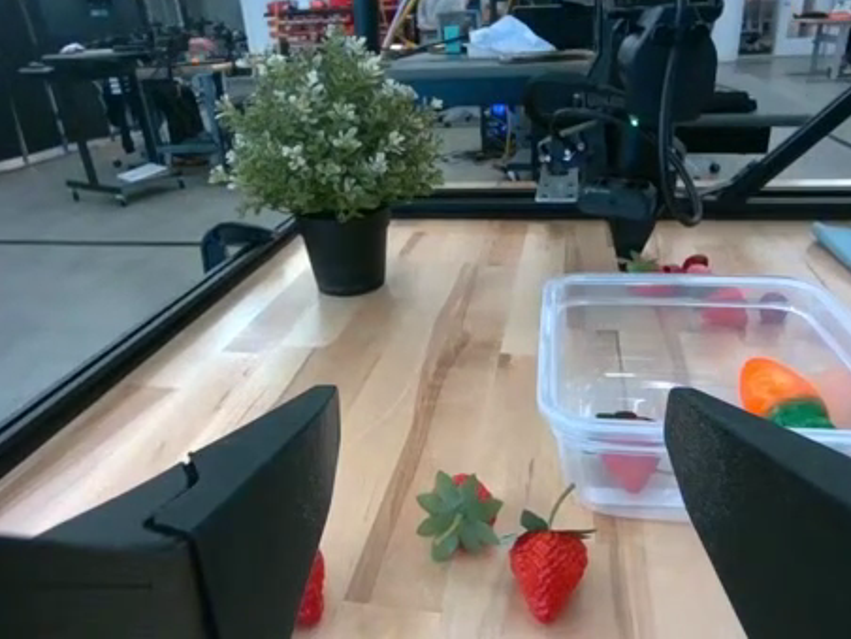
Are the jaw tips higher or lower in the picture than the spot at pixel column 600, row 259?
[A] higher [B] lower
B
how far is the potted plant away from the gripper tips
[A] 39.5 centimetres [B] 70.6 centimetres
A
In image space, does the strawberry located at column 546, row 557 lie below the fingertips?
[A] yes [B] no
A
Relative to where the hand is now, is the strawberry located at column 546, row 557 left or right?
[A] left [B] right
B
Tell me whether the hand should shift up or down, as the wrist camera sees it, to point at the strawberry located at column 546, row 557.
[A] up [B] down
B
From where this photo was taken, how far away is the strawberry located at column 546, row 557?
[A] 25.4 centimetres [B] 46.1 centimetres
A
